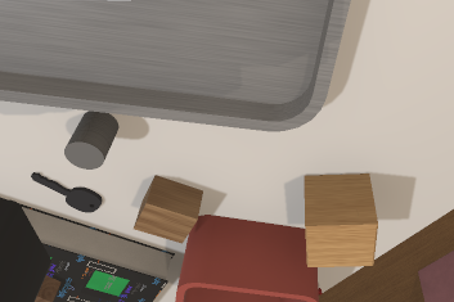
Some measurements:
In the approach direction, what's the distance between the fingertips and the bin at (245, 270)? 11.5 cm
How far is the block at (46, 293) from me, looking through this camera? 34.8 cm
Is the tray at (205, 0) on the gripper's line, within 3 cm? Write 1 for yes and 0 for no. 0
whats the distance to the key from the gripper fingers 27.6 cm
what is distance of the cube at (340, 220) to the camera 28.7 cm
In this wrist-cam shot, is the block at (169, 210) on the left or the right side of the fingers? Left
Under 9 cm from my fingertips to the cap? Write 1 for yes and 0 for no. 0
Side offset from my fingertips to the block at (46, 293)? 18.1 cm to the left
